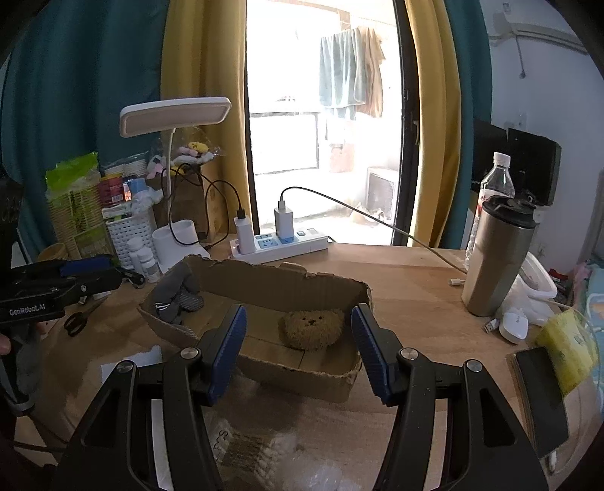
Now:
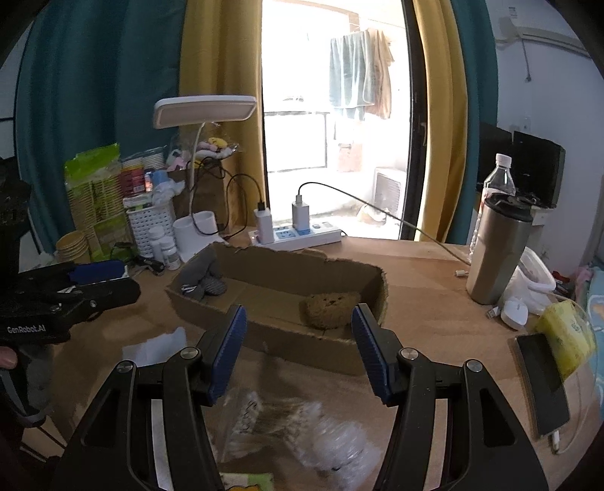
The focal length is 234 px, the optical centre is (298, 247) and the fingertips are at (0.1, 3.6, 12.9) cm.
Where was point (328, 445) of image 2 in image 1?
[299, 483]
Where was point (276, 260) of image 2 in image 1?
[253, 274]
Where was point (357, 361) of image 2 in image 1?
[338, 386]
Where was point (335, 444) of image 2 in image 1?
[307, 483]
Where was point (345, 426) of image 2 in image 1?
[317, 465]
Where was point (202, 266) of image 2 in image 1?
[175, 282]
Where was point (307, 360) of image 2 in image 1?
[284, 384]
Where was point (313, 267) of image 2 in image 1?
[293, 282]
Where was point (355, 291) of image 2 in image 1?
[338, 309]
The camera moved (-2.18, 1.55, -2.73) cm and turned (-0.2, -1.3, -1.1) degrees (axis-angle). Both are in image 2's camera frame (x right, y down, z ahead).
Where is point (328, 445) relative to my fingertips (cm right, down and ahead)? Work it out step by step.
Match in image 1: (299, 483)
Lens distortion: too large to triangulate
Estimated depth ≈ 12.1 cm
Right of the camera ≈ 2.1 cm
Down from the camera ≈ 14.1 cm
Offset = (right, down, depth) − fingertips = (2.1, 14.1, 12.1) − (0.1, 3.6, 12.9) = (2.0, 10.5, -0.8) cm
If I closed now, would that point be between the fingertips? no
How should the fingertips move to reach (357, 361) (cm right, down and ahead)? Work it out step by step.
Match in image 1: (338, 386)
Lens distortion: too large to triangulate
Estimated depth ≈ 19.9 cm
Right of the camera ≈ 5.6 cm
Down from the camera ≈ 10.9 cm
Offset = (right, down, depth) − fingertips = (5.6, 10.9, 19.9) − (0.1, 3.6, 12.9) = (5.5, 7.3, 7.0) cm
If I closed now, would that point be between the fingertips? no
